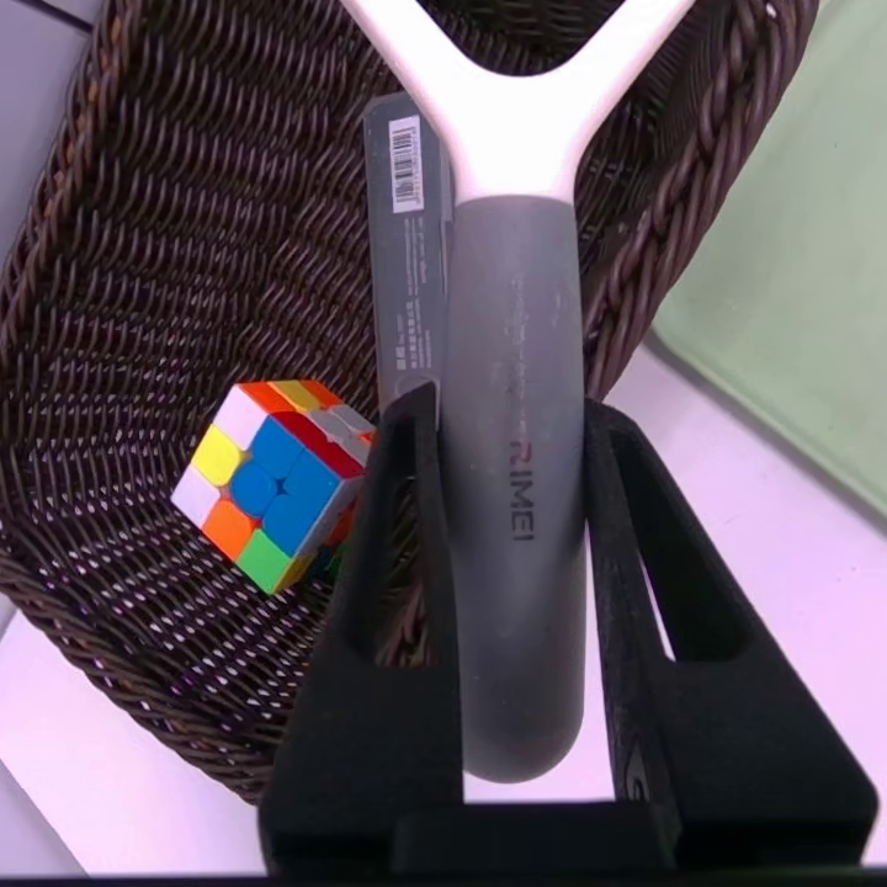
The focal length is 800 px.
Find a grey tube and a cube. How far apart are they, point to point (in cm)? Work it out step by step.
Grey tube: pixel (514, 306), depth ≈ 12.0 cm
Cube: pixel (272, 478), depth ≈ 28.3 cm
Offset in the image plane ≈ 7.9 cm
Depth offset = 28.3 - 12.0 = 16.3 cm
Distance = √(offset in the image plane² + depth offset²) = √(7.9² + 16.3²) = 18.1 cm
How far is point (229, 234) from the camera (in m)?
0.329
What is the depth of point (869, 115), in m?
0.259
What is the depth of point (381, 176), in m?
0.297
